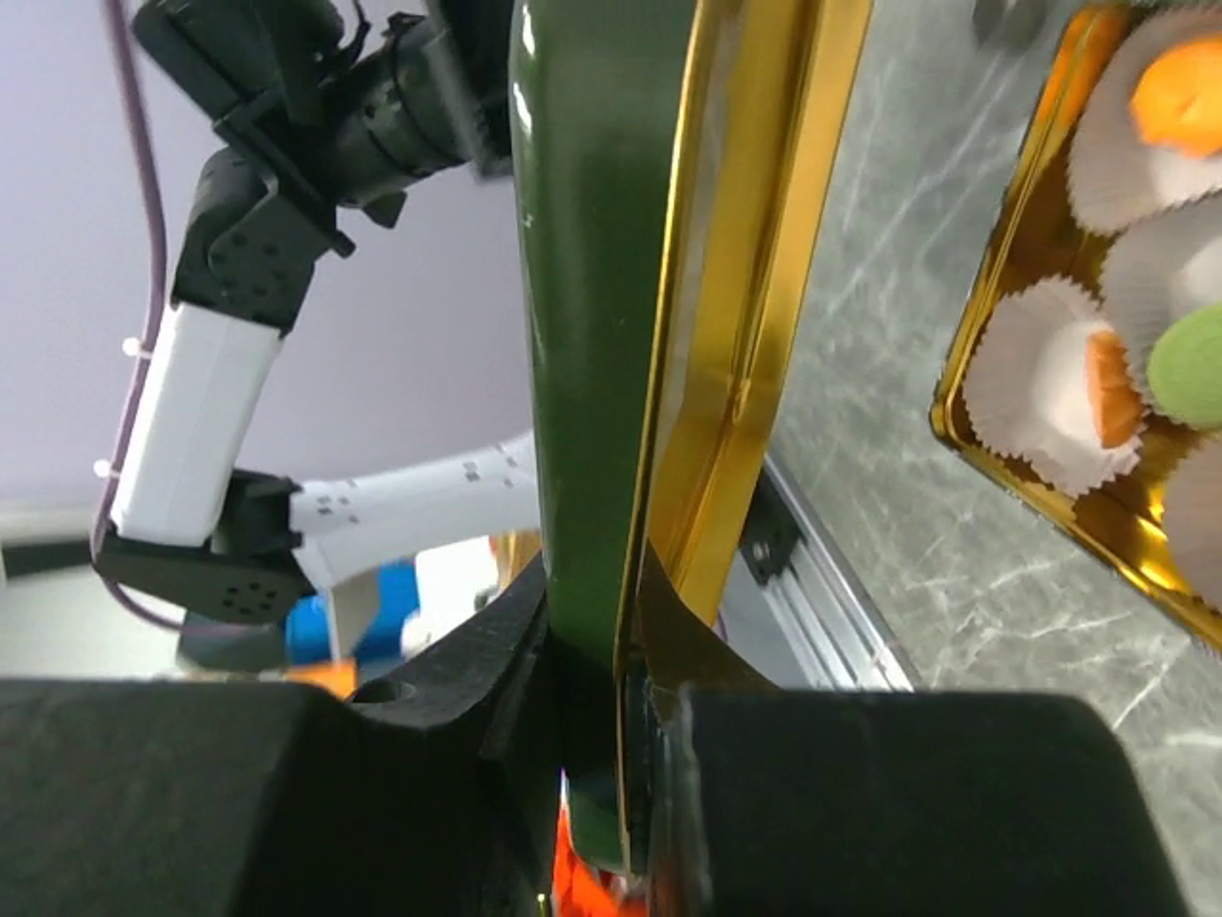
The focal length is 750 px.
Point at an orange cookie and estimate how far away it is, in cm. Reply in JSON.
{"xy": [1114, 400], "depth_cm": 27.5}
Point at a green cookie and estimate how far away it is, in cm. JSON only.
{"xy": [1186, 362], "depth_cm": 24.3}
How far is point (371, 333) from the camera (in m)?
0.768
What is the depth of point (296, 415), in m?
0.808
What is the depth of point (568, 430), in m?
0.078
